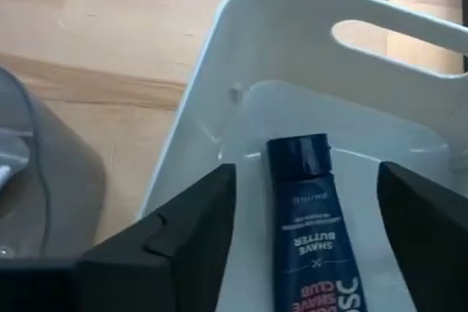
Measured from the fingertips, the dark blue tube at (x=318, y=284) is 0.072 meters away.
